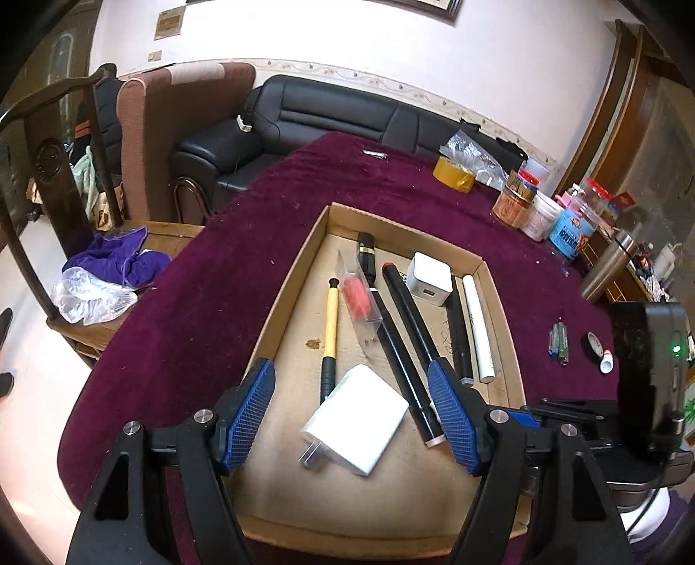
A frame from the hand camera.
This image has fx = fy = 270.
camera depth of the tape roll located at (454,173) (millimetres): 553
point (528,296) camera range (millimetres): 347
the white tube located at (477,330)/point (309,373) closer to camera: point (309,373)
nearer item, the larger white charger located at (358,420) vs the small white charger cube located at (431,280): larger white charger
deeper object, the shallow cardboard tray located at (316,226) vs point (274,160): point (274,160)
